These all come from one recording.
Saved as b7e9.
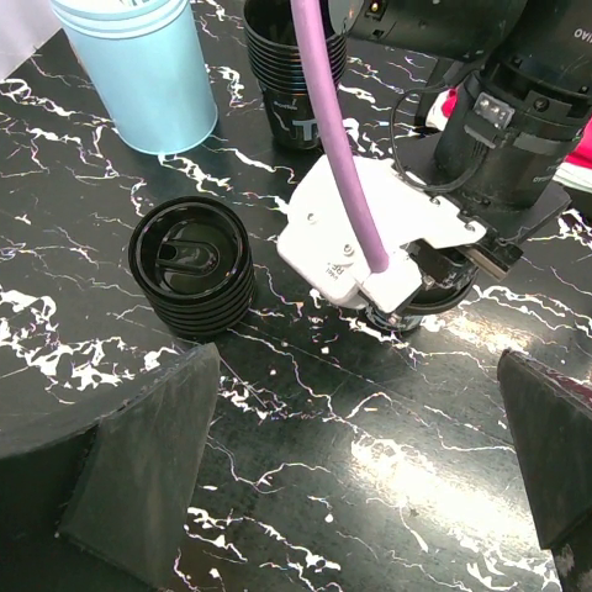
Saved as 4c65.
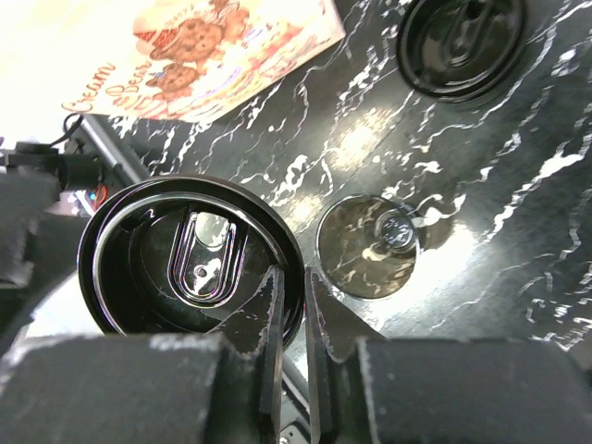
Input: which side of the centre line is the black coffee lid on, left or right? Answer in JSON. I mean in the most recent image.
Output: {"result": "right"}
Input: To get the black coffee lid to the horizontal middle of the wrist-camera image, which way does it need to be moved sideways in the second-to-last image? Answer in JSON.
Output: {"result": "right"}
